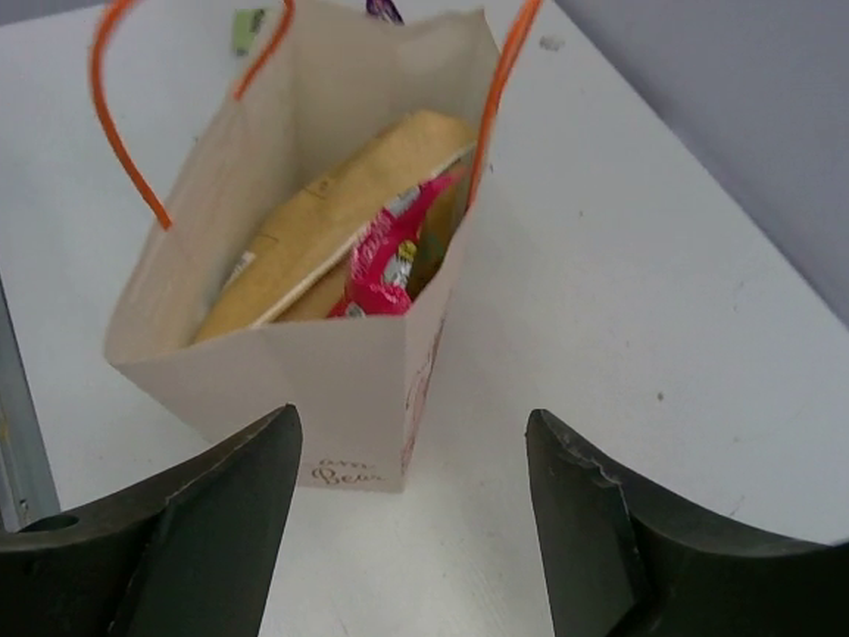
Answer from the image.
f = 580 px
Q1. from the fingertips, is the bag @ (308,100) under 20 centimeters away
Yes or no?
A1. no

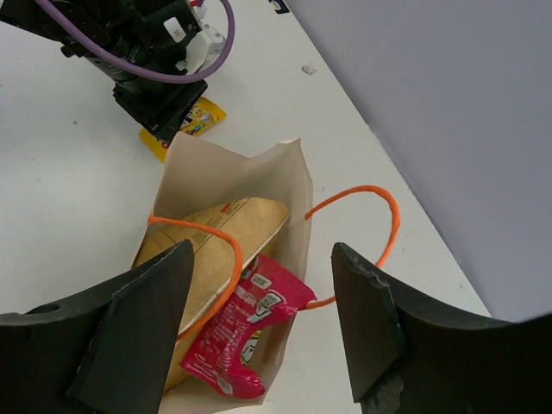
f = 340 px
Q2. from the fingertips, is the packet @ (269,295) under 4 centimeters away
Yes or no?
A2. no

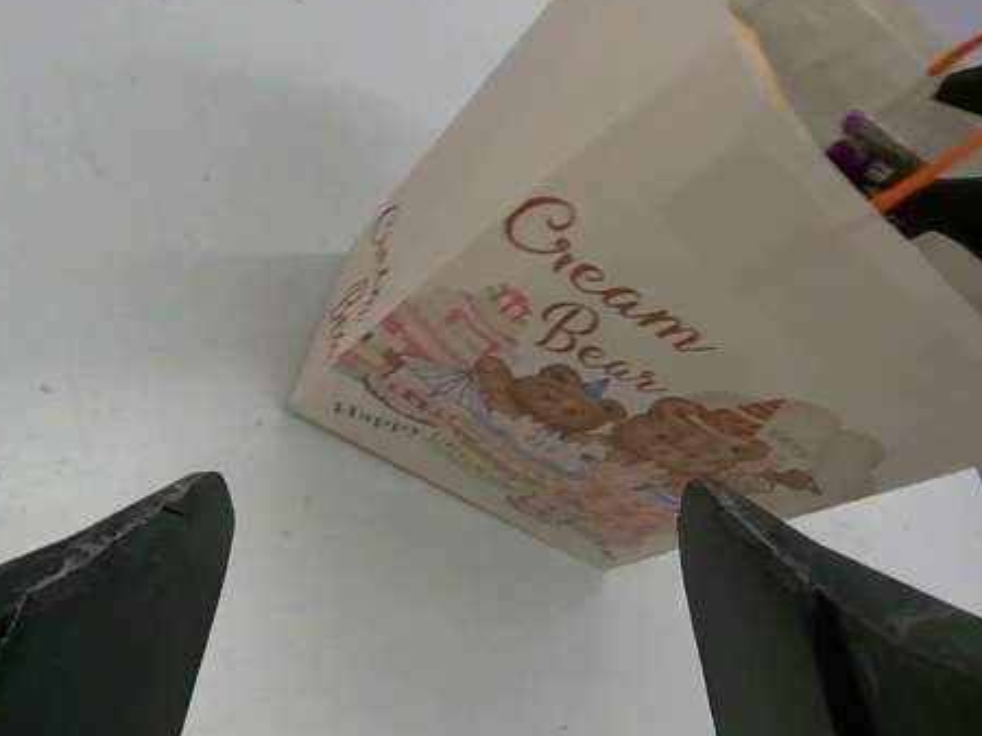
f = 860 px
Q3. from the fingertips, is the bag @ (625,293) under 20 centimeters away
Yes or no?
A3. yes

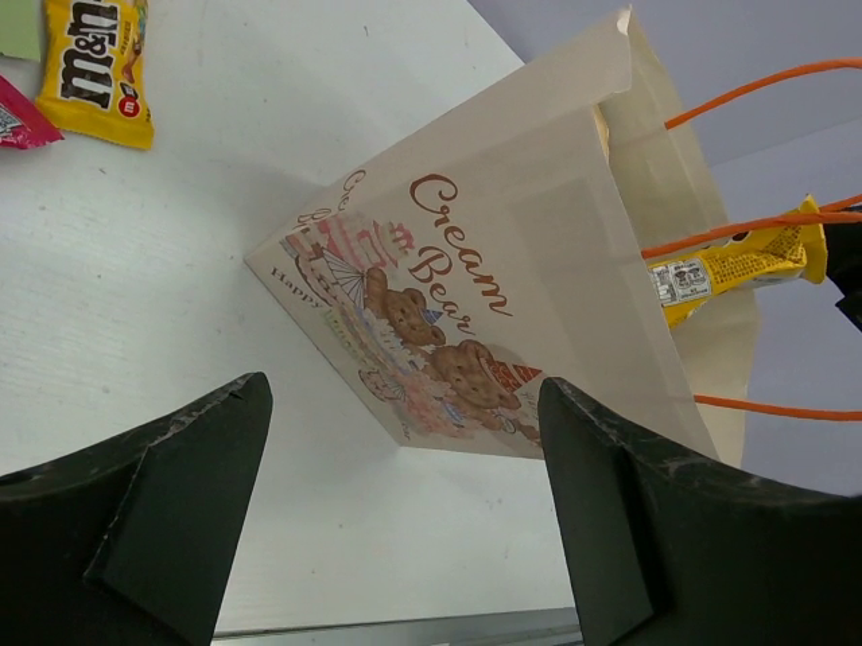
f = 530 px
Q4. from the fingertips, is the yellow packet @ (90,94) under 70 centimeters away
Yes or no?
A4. yes

